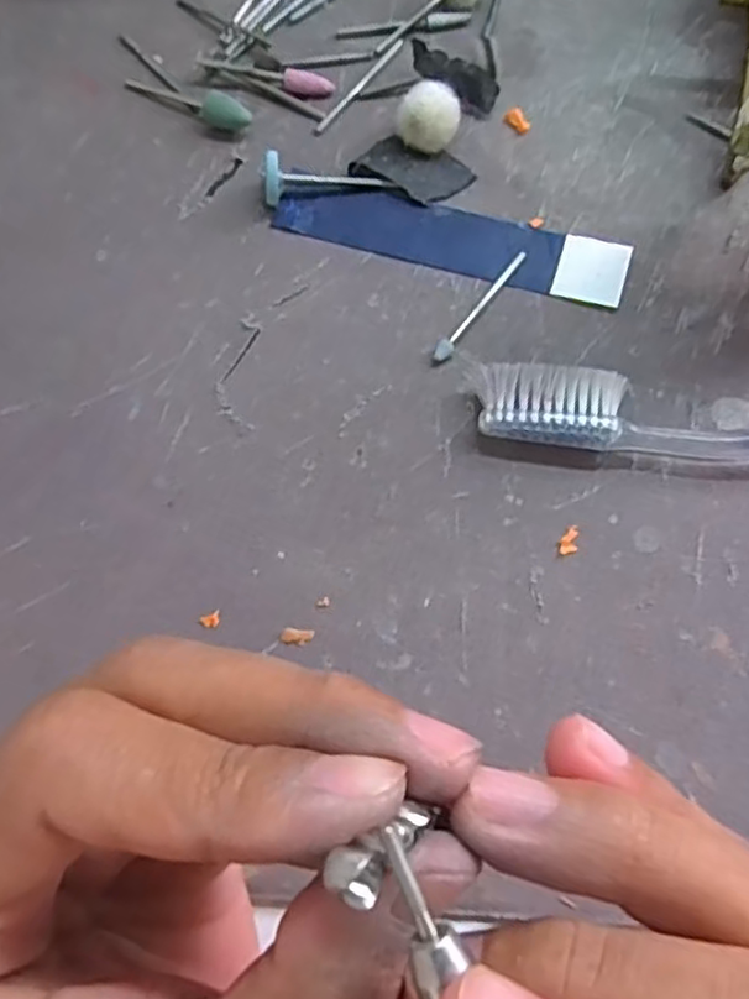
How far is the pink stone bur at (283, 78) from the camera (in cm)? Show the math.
Endpoints: (199, 64), (335, 88)
Real size ≈ 4.4 cm
Size in pixels = √((335 − 199)² + (88 − 64)²) = 138 px
Focal length ≈ 790 px
Distance from the camera = focal length × real size / size in pixels = 790 × 4.4 / 138 = 25.2 cm
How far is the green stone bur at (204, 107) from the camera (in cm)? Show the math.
Endpoints: (130, 79), (241, 132)
Real size ≈ 3.8 cm
Size in pixels = √((241 − 130)² + (132 − 79)²) = 123 px
Distance from the camera = focal length × real size / size in pixels = 790 × 3.8 / 123 = 24.4 cm
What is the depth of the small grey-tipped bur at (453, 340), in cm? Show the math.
Endpoints: (519, 252), (433, 365)
Real size ≈ 4.0 cm
Size in pixels = √((519 − 433)² + (365 − 252)²) = 142 px
Distance from the camera = focal length × real size / size in pixels = 790 × 4.0 / 142 = 22.3 cm
